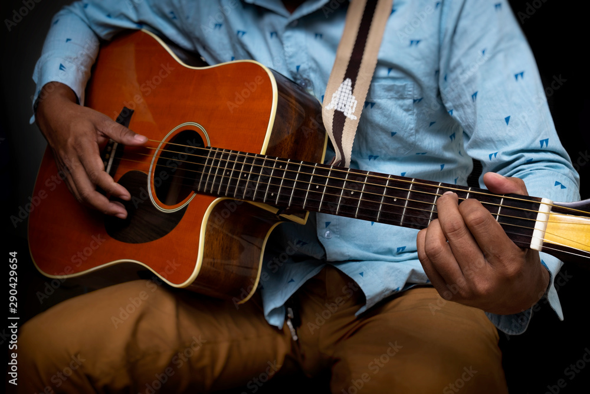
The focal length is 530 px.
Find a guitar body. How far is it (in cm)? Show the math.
Position in the image: (174, 208)
Edges: (52, 277), (276, 74)
Apparent size = √((276 − 52)² + (277 − 74)²) = 302 px
Actual size ≈ 38.9 cm
Depth = focal length × actual size ÷ apparent size = 530 × 38.9 ÷ 302 = 68.3 cm
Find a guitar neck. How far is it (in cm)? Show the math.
Position in the image: (351, 192)
Edges: (198, 171), (536, 218)
Apparent size = √((536 − 198)² + (218 − 171)²) = 341 px
Actual size ≈ 34.2 cm
Depth = focal length × actual size ÷ apparent size = 530 × 34.2 ÷ 341 = 53.2 cm
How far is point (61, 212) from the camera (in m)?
0.760
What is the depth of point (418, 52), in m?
0.624
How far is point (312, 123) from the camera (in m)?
0.659
